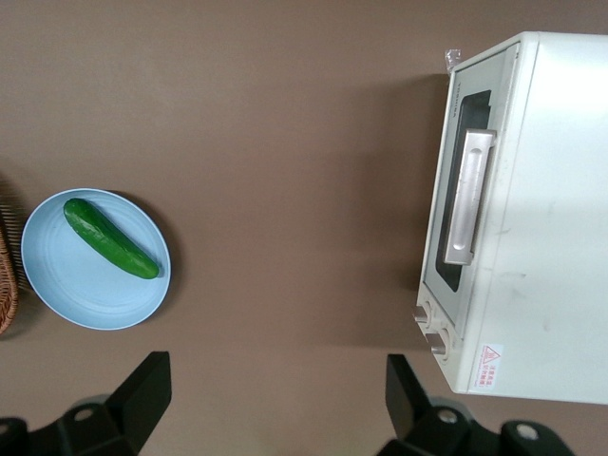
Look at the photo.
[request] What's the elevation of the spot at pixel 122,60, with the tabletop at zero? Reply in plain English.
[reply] Relative to the tabletop, the height of the spot at pixel 122,60 is 0.0 centimetres.
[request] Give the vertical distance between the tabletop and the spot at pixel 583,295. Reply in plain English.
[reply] The spot at pixel 583,295 is 20.9 centimetres above the tabletop.
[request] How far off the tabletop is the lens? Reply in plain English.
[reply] The camera is 53.8 centimetres above the tabletop.
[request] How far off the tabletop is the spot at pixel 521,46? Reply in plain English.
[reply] Measured up from the tabletop, the spot at pixel 521,46 is at 19.8 centimetres.
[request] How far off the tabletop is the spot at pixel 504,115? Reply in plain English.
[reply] The spot at pixel 504,115 is 19.8 centimetres above the tabletop.
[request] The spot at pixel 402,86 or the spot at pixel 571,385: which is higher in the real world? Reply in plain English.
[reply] Of the spot at pixel 402,86 and the spot at pixel 571,385, the spot at pixel 571,385 is higher.
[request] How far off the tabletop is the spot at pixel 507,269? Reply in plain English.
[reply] The spot at pixel 507,269 is 20.7 centimetres above the tabletop.
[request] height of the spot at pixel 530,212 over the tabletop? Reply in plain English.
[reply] Measured up from the tabletop, the spot at pixel 530,212 is at 20.8 centimetres.
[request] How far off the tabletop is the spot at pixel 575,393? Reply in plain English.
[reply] The spot at pixel 575,393 is 20.9 centimetres above the tabletop.
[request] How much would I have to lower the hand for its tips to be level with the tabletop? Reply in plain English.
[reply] To bring its tips level with the tabletop, the hand must descend 40.3 centimetres.
